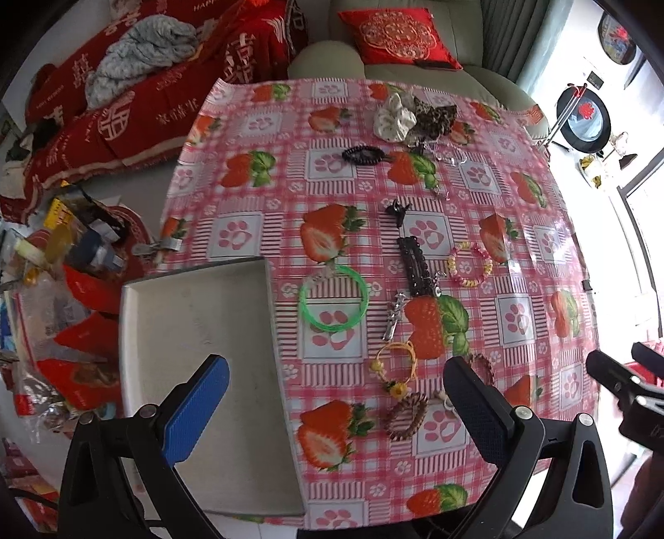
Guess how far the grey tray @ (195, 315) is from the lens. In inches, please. ~11.0 inches
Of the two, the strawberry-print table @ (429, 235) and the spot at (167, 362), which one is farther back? the strawberry-print table @ (429, 235)
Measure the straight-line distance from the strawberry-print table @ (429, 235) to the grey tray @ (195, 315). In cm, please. ~31.8 centimeters
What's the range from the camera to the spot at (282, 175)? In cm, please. ~35.1 centimeters
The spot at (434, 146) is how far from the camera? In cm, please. ~37.6 centimeters
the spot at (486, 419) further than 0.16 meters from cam nope
